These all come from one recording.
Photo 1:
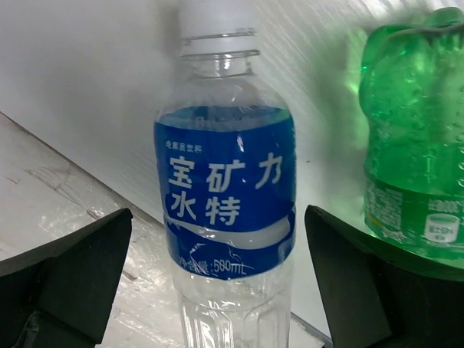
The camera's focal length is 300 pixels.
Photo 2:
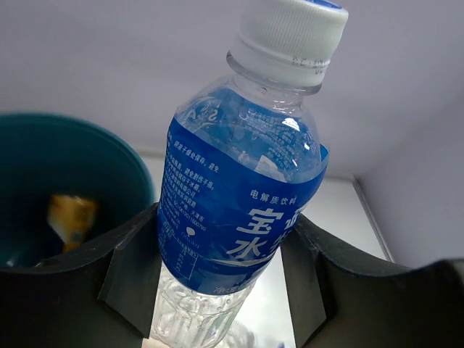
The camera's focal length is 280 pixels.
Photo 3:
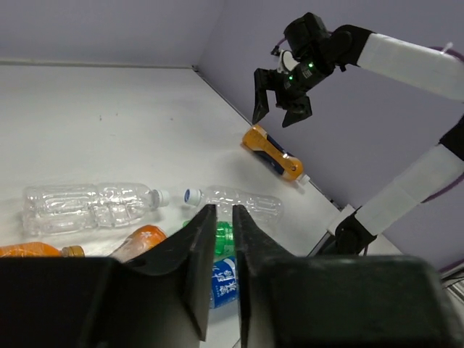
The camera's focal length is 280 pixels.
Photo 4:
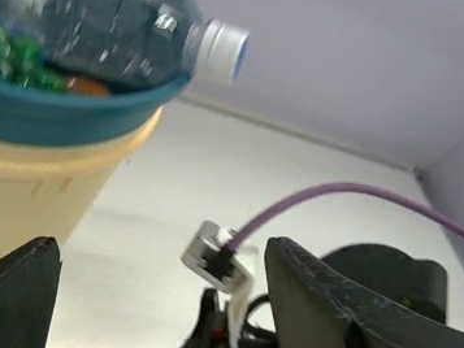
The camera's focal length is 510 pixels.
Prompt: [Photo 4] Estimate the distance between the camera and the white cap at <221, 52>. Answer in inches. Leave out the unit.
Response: 10.6

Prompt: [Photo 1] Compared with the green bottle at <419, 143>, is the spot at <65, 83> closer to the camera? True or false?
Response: False.

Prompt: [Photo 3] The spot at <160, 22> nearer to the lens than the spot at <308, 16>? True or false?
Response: False.

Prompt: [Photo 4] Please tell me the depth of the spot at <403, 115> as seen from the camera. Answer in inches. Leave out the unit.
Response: 37.8

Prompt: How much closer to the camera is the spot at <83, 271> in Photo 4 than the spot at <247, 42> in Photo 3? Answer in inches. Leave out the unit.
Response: 16.2

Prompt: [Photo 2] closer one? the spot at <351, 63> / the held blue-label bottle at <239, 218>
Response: held blue-label bottle at <239, 218>

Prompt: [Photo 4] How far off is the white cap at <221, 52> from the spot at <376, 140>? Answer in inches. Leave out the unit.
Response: 30.7

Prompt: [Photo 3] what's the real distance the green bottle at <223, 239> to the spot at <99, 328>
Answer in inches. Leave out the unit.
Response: 17.7

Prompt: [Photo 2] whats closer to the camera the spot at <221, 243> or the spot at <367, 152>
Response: spot at <221, 243>

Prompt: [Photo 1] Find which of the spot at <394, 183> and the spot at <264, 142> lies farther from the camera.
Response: spot at <394, 183>

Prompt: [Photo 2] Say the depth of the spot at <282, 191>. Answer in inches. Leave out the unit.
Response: 3.4

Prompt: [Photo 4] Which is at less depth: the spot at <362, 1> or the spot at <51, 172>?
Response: spot at <51, 172>

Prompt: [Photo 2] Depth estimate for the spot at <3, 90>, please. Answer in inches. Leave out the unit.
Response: 21.0

